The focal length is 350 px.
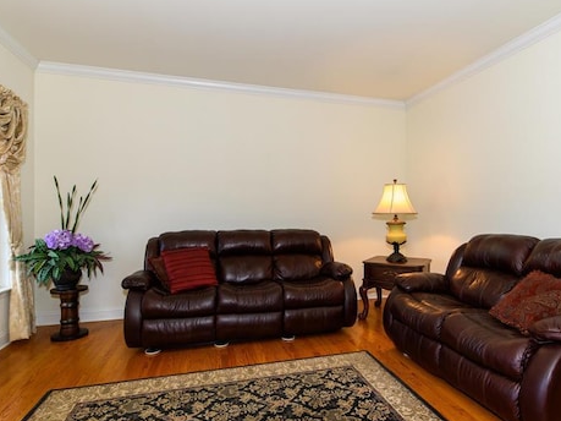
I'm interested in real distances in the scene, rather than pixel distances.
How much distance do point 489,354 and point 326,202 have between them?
2886 millimetres

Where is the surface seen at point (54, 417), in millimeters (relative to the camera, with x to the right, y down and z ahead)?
(-1315, 1215, 2133)

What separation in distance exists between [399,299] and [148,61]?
3.34 m

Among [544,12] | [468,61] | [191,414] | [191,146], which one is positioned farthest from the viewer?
[191,146]

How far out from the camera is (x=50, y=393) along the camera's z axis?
2.42 m

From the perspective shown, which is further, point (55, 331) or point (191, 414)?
point (55, 331)

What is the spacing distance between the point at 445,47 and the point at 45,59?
12.9 feet

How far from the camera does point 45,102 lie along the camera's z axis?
387cm

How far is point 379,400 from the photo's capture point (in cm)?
218

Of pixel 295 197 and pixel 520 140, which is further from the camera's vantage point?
pixel 295 197

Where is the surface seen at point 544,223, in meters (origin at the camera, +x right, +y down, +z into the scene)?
(2.23, 0.11, 2.82)

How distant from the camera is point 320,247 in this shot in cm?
398

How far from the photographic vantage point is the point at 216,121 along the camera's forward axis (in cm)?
428

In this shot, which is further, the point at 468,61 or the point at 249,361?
the point at 468,61

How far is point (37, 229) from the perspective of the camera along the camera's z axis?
3.86 meters

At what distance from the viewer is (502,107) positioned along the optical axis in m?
3.22

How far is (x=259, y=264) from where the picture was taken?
3715 millimetres

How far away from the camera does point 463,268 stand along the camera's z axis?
9.82ft

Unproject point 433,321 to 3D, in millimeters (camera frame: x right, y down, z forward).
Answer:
(1084, 782, 2400)

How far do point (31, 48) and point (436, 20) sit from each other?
364 cm

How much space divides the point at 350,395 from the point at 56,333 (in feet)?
9.40

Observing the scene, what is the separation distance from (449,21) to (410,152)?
212 cm

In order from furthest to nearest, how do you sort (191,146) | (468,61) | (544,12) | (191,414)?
(191,146) > (468,61) > (544,12) > (191,414)
